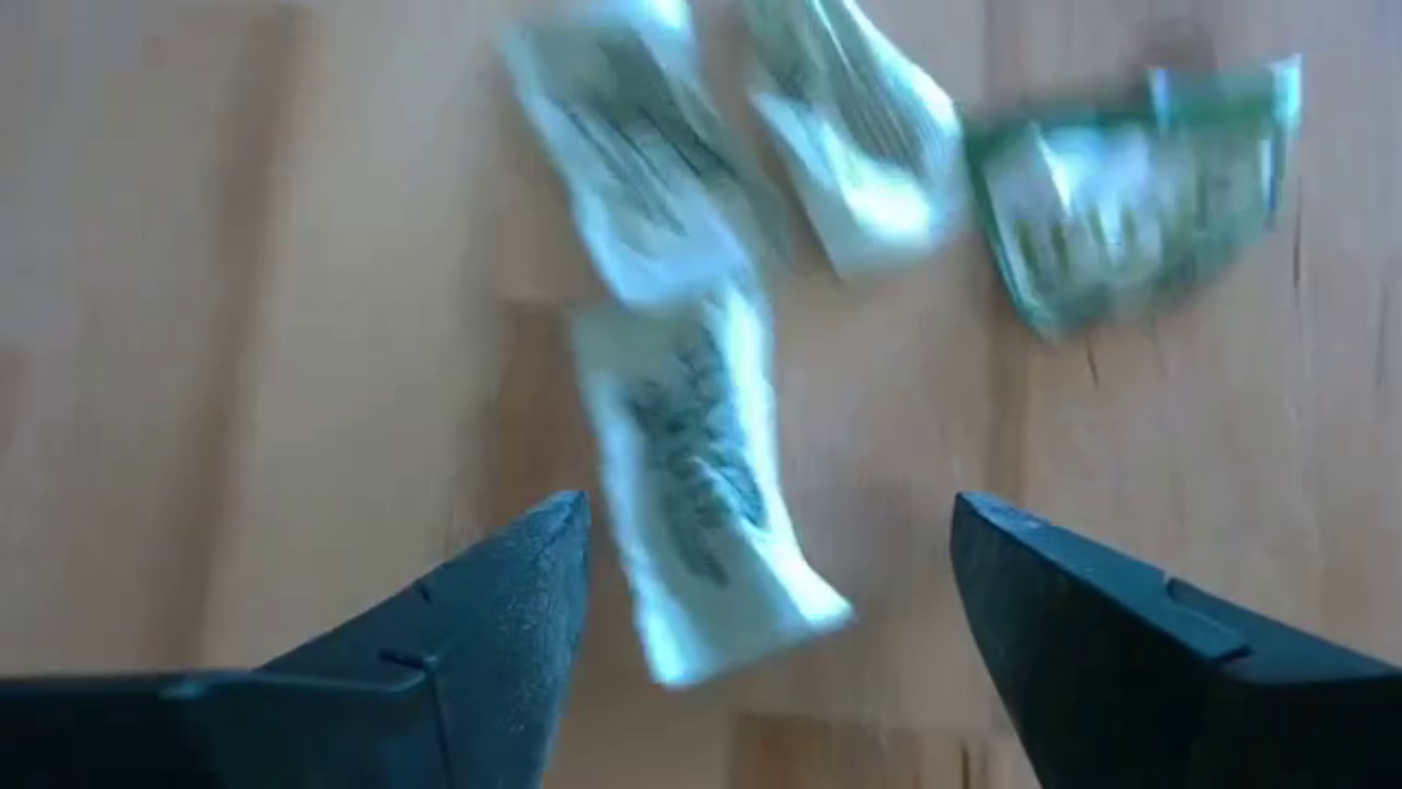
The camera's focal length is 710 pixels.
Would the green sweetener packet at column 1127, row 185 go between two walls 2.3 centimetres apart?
no
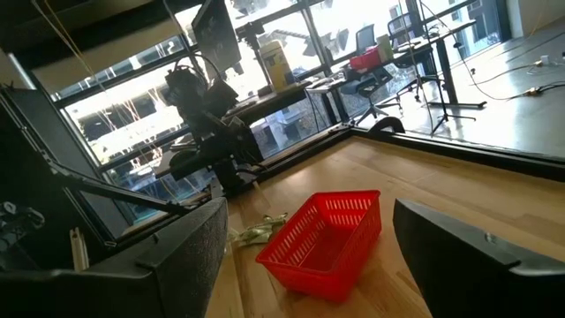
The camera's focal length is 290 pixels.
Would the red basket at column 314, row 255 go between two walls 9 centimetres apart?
no
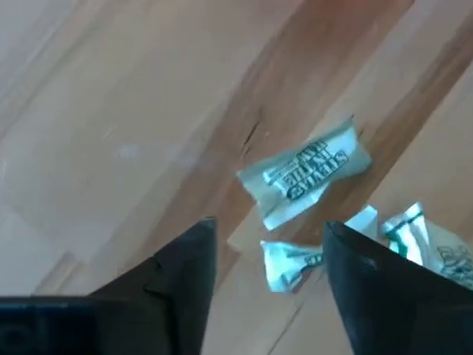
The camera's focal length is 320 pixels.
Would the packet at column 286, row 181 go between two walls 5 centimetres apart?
yes
